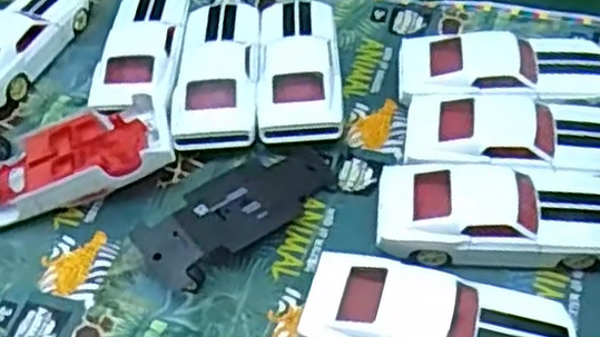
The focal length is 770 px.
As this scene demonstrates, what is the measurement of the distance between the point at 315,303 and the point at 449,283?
0.067 meters

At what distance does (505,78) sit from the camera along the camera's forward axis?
0.471 m

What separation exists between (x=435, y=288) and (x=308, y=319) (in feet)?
0.210

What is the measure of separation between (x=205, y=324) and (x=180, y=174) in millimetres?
110

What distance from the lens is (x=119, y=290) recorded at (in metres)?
0.434

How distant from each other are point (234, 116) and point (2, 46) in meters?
0.175

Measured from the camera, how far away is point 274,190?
0.450 m

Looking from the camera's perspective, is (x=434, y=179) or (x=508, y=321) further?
(x=434, y=179)

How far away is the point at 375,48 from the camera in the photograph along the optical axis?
1.775 feet

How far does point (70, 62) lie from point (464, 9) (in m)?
0.287

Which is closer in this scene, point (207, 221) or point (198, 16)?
point (207, 221)

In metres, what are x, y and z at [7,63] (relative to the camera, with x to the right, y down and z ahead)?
(-0.197, -0.070, 0.520)

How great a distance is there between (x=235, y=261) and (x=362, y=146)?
0.366 ft

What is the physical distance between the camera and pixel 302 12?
21.08 inches

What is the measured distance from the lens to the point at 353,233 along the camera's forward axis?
1.463ft

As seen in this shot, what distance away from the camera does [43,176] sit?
1.513 feet

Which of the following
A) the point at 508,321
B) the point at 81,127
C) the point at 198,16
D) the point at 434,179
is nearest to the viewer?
the point at 508,321

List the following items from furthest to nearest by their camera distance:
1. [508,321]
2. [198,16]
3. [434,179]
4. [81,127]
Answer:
[198,16] → [81,127] → [434,179] → [508,321]

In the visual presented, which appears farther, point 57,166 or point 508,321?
point 57,166

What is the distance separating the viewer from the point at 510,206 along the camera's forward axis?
402 mm

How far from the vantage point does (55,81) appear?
55.3 cm

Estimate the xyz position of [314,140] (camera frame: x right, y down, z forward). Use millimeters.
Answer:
(9, -17, 472)

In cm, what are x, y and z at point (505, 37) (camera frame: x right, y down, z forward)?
(12.9, -8.2, 48.1)
